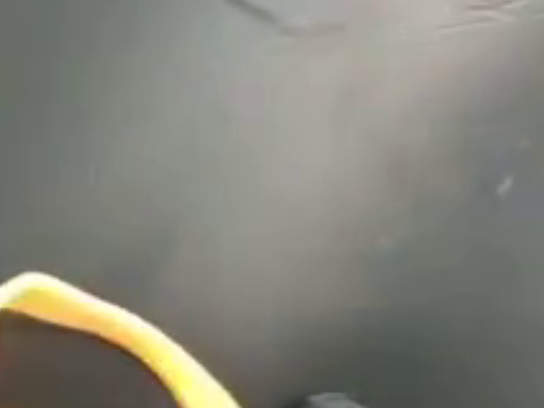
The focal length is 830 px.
Query: From this vantage point, how far off is the surface at (160, 345)? Give it in cm. Number only.
Result: 9.8
Query: Quick one: depth of the surface at (537, 144)? Give it in cm. Number only.
Result: 11.6
Query: What distance separates the surface at (332, 283) from the camera? Give it in cm. Number only.
Result: 10.6
Query: camera to the surface at (496, 242) distance pls
Give it in cm. Number only.
Result: 11.3
Query: how far away is the surface at (191, 160) from the camera in this shot
Give it in cm. Number only.
Result: 10.3
Query: Give me the depth of the surface at (144, 247). Give it in cm. Number only.
Result: 10.0
